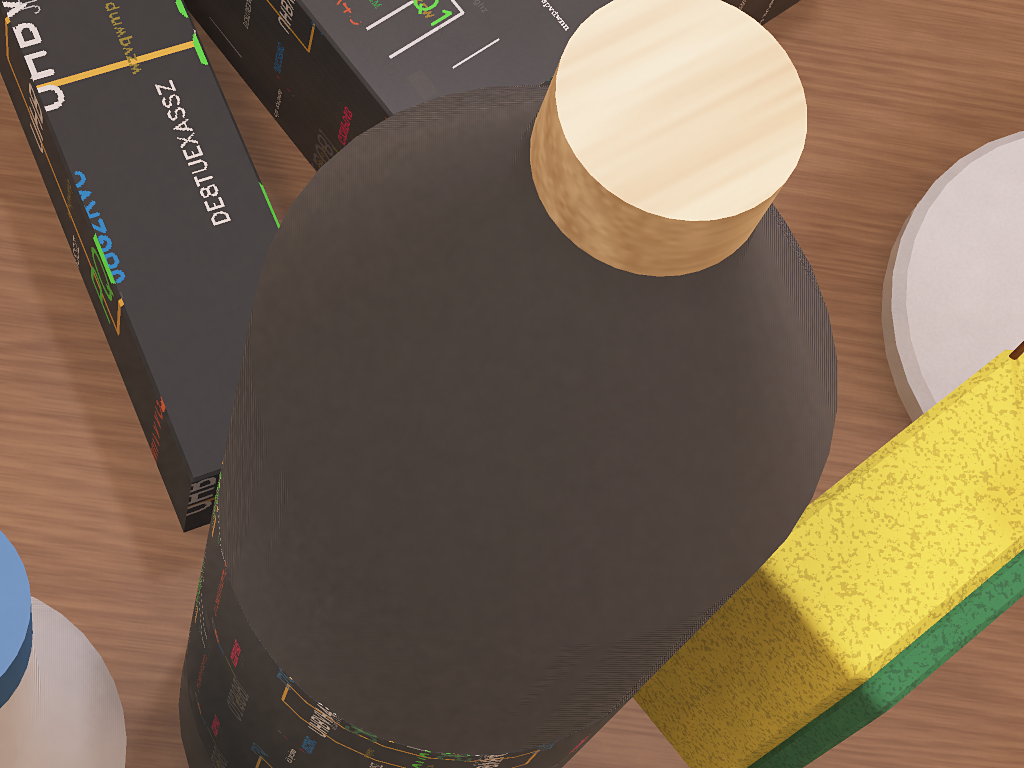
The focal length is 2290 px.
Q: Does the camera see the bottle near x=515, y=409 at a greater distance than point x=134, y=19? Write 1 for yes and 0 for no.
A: 0
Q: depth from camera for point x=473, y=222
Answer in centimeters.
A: Roughly 29.0 cm
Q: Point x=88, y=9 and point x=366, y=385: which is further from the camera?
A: Point x=88, y=9
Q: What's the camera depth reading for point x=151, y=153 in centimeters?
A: Roughly 54.7 cm
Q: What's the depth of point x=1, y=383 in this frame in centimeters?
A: Roughly 56.2 cm
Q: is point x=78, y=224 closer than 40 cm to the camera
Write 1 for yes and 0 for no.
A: 0
